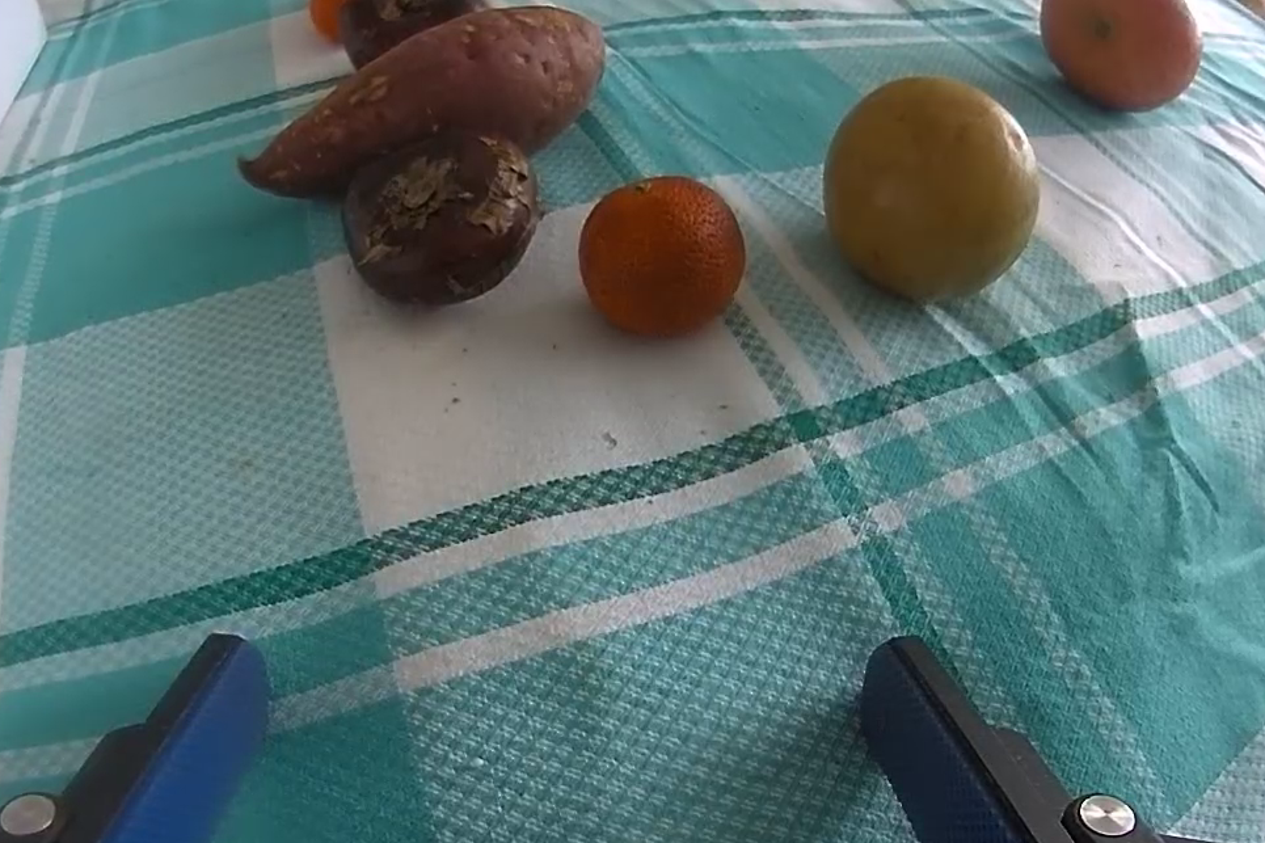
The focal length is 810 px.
If the image were spun a whole turn in its own plane, would the yellow-green fruit located at (931,186) lie to the left or right of the sweet potato?
Answer:
Right
Cropping away the lower part of the picture bit by bit, which of the large orange located at (1118,25) or the small mandarin located at (661,258) is the last to remain?
Answer:
The large orange
Would tapping the sweet potato from the left move it closer to the middle of the image?
Answer:
Yes
If the arm is centered on the large orange located at (1118,25) and needs to be centered on the small mandarin located at (661,258), does it move left or right in the camera view?
Answer:
Left
With only leftward moves allowed in the camera's view, which of the large orange located at (1118,25) or the small mandarin located at (661,258) should be moved to close the gap between them?
Answer:
The large orange
If this photo were mirrored side-to-side, on which side of centre would the dark brown fruit located at (441,219) be: left or right?
Answer:
Right
